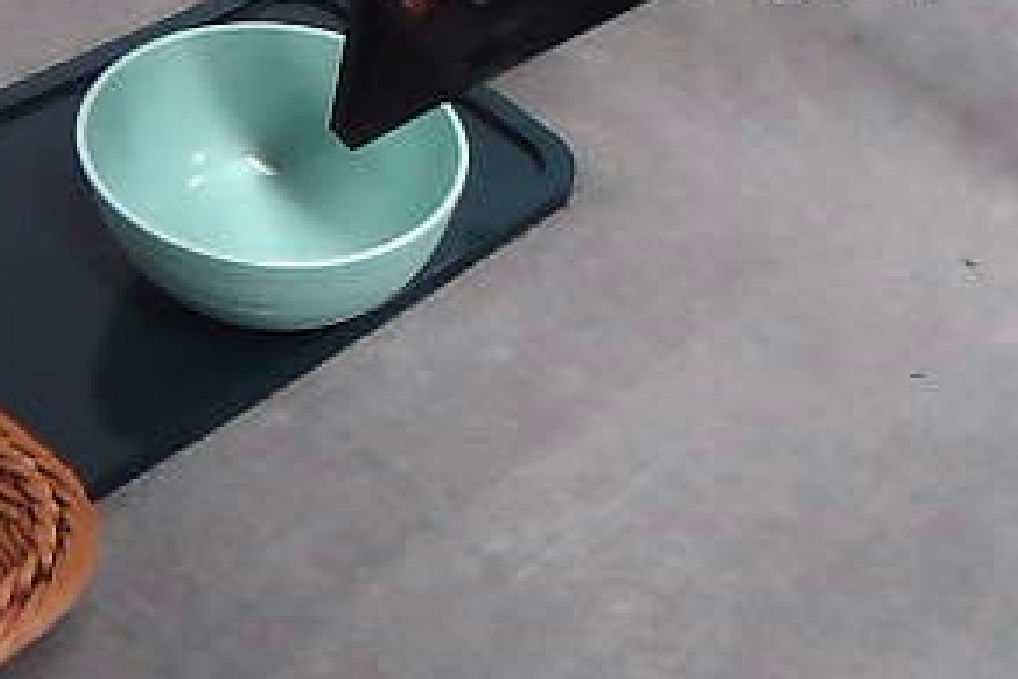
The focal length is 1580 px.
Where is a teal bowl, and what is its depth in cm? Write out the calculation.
Location: (232, 197)
Endpoints: (109, 71), (418, 270)
Size in pixels = sqrt((418 - 109)^2 + (270 - 71)^2) = 368 px
Real size ≈ 12.0 cm
Depth = focal length * real size / size in pixels = 1580 * 12.0 / 368 = 51.5 cm
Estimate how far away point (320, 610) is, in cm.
46.7
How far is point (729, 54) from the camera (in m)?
0.699
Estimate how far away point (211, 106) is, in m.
0.553
